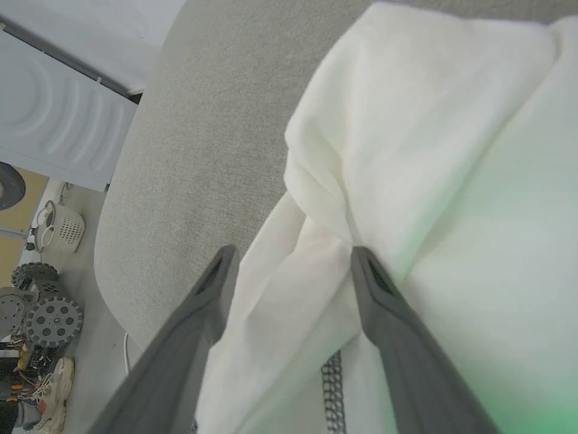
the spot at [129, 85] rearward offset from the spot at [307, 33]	108 cm
